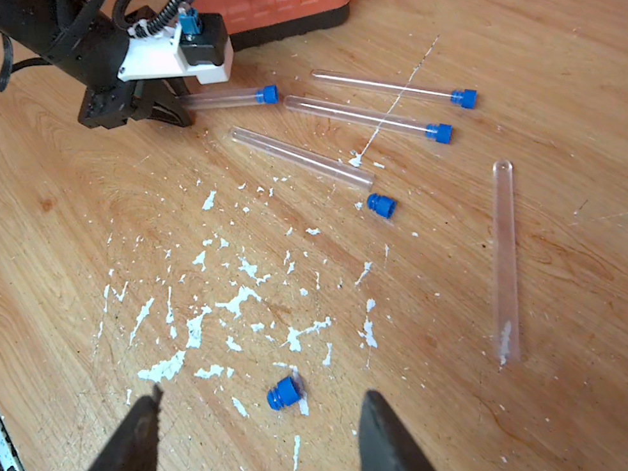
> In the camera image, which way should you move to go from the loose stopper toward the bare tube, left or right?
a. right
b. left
a
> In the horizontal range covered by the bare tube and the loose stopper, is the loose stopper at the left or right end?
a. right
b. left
b
